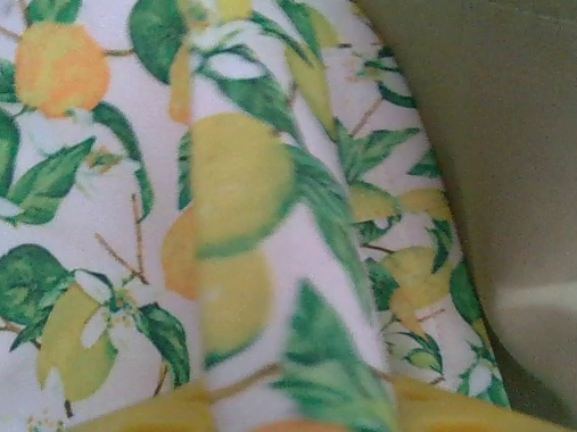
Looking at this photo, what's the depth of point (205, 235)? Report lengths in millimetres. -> 65 mm
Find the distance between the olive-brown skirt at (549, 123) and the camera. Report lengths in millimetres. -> 79 mm
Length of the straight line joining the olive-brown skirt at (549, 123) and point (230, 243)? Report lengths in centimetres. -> 6 cm
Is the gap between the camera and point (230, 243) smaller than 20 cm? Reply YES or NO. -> YES
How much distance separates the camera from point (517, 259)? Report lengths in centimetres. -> 9 cm
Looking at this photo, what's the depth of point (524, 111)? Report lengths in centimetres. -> 8 cm
